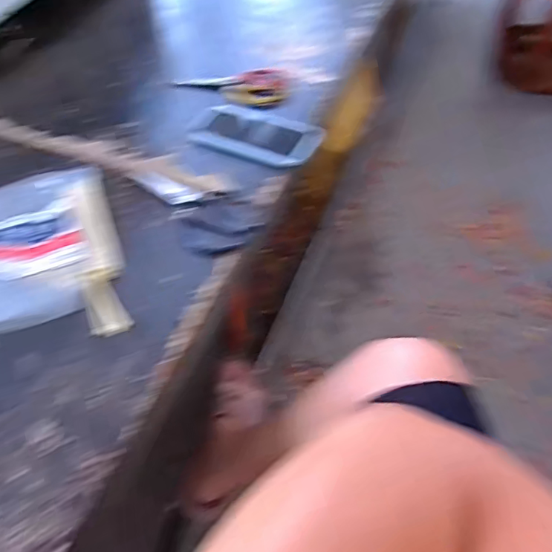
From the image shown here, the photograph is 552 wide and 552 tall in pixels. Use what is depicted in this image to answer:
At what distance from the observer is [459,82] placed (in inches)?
84.30

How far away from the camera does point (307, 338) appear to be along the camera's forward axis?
110.8 cm

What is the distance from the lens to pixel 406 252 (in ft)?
3.994

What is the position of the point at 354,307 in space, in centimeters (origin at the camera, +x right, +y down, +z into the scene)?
(16.9, 6.5, 118.0)

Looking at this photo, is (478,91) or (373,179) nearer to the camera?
(373,179)

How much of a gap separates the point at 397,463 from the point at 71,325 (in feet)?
1.357

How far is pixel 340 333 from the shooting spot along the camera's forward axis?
1151mm

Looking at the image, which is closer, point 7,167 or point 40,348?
point 40,348

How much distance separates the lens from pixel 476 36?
77.05 inches

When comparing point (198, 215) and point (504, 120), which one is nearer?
point (198, 215)

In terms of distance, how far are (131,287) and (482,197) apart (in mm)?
2164

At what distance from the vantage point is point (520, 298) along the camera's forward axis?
1145mm

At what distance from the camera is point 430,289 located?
1.194 m

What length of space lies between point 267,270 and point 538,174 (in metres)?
1.391

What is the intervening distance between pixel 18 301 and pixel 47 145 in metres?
0.312

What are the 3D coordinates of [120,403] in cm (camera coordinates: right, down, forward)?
(-15.0, 11.9, 48.9)

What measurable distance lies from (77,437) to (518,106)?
2035mm

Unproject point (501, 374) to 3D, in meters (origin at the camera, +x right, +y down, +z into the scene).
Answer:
(0.446, 0.191, 1.098)

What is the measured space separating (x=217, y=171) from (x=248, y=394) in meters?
0.373

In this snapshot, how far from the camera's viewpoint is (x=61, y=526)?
0.430m

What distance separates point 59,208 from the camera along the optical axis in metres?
0.619

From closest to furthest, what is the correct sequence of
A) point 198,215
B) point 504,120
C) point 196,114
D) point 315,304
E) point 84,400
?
point 84,400
point 198,215
point 196,114
point 315,304
point 504,120

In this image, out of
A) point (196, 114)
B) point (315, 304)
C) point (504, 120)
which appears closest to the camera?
point (196, 114)
